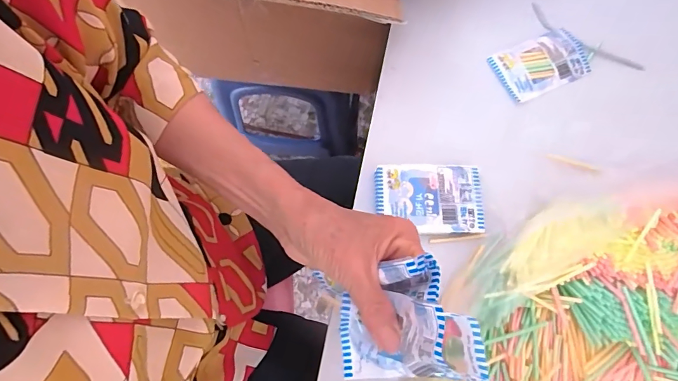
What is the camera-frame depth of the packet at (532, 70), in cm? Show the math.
Edges: (500, 82), (585, 47)
Physical size parallel to the image plane: about 10.5 cm
Apparent size = sqrt((585 - 500)^2 + (82 - 47)^2) = 92 px
Focal length: about 410 px
Depth = focal length * physical size / apparent size = 410 * 10.5 / 92 = 46.8 cm
